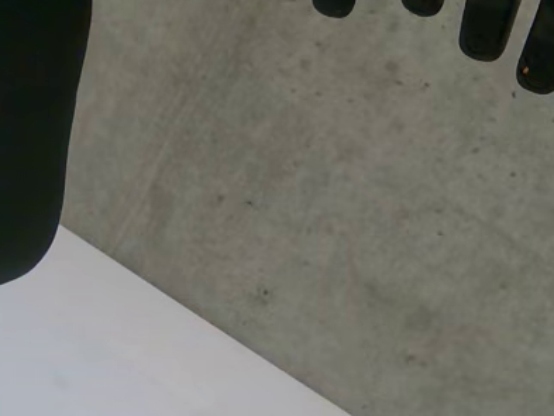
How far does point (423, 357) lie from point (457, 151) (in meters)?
0.259

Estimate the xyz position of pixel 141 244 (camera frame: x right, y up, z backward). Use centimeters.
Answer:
(-18.0, -4.9, -75.9)

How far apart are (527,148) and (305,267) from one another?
11.93 inches

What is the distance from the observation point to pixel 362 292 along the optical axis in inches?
27.28

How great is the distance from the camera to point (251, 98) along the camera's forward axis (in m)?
0.696

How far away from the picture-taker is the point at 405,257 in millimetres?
674

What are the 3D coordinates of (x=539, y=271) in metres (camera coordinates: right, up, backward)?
(0.310, -0.075, -0.636)

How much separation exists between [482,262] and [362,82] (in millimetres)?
260

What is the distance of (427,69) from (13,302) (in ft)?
1.686

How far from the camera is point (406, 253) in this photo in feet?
2.207

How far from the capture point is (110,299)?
0.671 meters

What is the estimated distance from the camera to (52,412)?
463mm

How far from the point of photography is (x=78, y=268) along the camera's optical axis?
0.699 metres

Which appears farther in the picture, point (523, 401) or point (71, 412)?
point (523, 401)

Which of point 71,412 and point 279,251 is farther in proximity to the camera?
point 279,251

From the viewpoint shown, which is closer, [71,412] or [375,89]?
[71,412]

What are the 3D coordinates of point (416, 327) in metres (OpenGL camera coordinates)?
(0.174, -0.149, -0.681)

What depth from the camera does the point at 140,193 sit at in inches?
29.53

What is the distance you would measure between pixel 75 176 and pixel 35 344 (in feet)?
0.977

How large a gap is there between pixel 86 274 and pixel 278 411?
28.5 centimetres

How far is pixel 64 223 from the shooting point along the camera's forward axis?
783 mm
